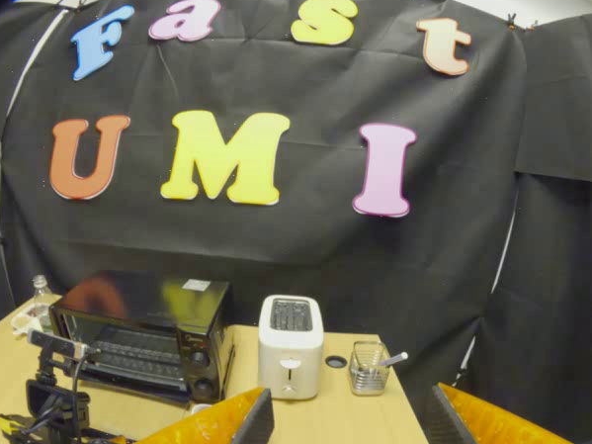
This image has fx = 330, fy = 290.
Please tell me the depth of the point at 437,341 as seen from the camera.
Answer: The point at 437,341 lies at roughly 0.921 meters from the camera.
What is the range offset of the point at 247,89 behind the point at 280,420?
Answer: Along the depth axis, the point at 247,89 lies beyond the point at 280,420 by 0.388 meters.
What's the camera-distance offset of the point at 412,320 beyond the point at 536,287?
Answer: Measured from the camera, the point at 412,320 sits behind the point at 536,287 by 0.241 meters.
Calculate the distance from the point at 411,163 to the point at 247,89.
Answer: In the real scene, the point at 411,163 and the point at 247,89 are separated by 0.542 meters, point to point.
